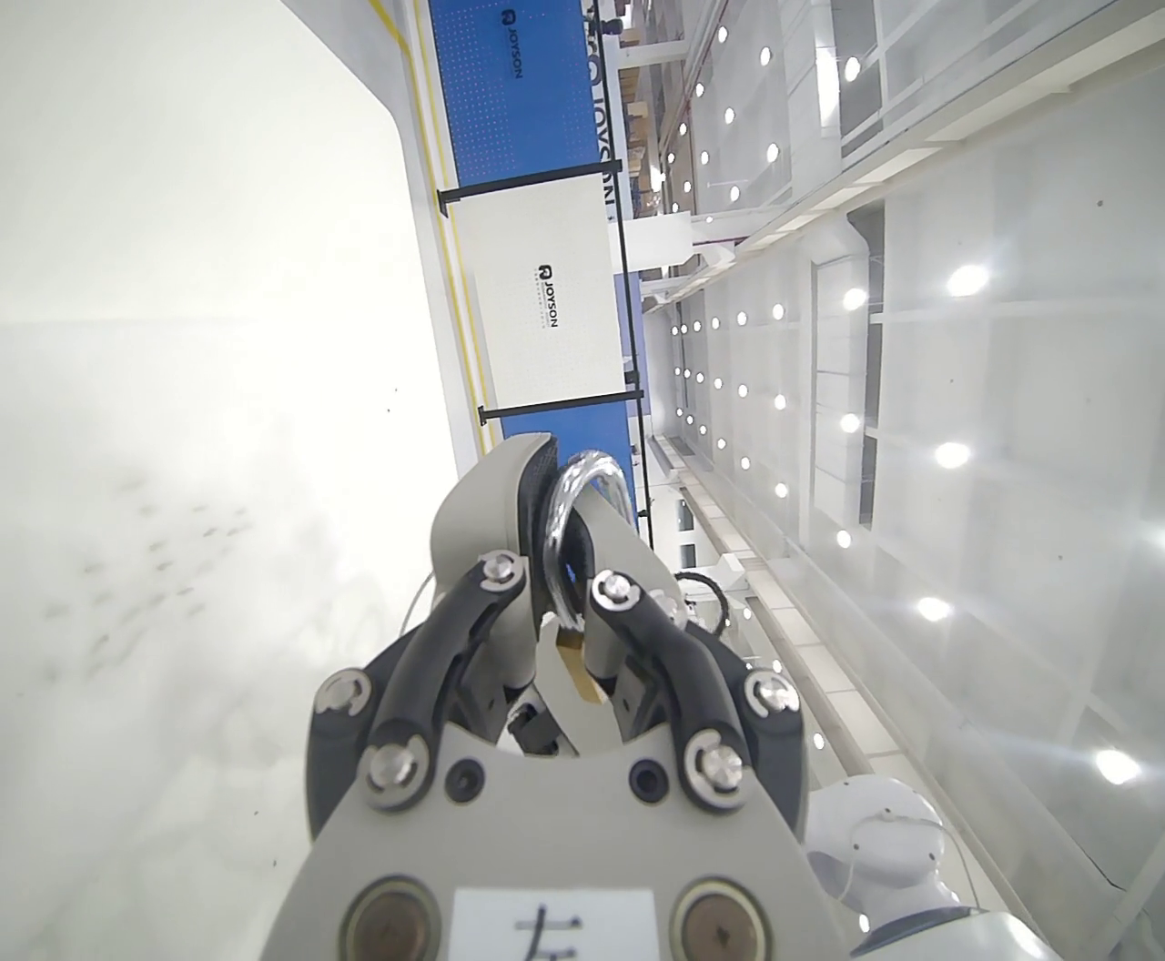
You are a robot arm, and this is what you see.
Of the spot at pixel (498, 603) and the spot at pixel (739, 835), the spot at pixel (498, 603) is lower.
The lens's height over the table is 20.9 cm.
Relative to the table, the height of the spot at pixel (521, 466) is 18.9 cm.
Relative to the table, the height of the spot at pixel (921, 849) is 50.5 cm.
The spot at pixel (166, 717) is 0.0 cm above the table.
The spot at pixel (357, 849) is 17.5 cm above the table.
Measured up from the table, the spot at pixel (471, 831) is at 18.9 cm.
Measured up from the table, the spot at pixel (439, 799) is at 18.4 cm.
